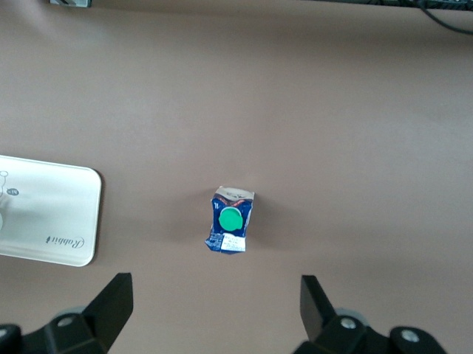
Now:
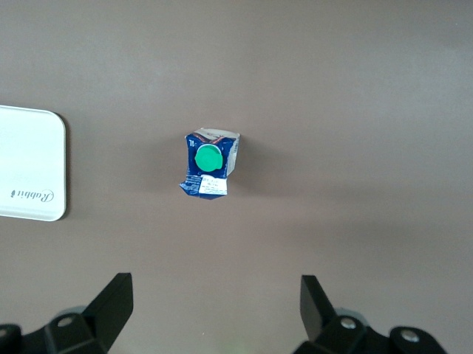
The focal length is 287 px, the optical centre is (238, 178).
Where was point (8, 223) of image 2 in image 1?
[40, 267]
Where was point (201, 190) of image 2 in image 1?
[223, 247]
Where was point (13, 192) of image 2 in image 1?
[48, 238]
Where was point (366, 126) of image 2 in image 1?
[368, 188]
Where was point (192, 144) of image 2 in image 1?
[217, 207]
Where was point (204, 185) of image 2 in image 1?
[225, 242]
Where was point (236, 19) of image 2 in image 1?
[254, 96]
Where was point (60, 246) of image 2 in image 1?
[84, 291]
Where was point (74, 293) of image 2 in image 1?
hidden
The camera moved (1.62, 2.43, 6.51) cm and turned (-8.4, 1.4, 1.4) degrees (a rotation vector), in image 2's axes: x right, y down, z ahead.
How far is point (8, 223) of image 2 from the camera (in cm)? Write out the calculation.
Same point in image 1: (40, 267)
Lens distortion: small
Without the rotation = (40, 267) rotated by (8.4, -1.4, -1.4) degrees = (38, 228)
Disparity in x = 38 − 8 = 30 px
Pixels from centre = 38 − 238 = -200 px
Depth = (focal length × move right − pixels from centre × move ahead) / disparity = (287 × 1.62 − (-200) × 6.51) / 30 = (464.94 − (-1302)) / 30 = 1766.94 / 30 = 58.9 cm
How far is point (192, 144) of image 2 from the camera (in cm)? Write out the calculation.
Same point in image 1: (217, 207)
Lens distortion: small
Without the rotation = (217, 207) rotated by (8.4, -1.4, -1.4) degrees = (210, 165)
Disparity in y = 165 − 144 = 21 px
Pixels from centre = 165 − 178 = -13 px
Depth = (focal length × move down − pixels from centre × move ahead) / disparity = (287 × 2.43 − (-13) × 6.51) / 21 = (697.41 − (-84.63)) / 21 = 782.04 / 21 = 37.2 cm
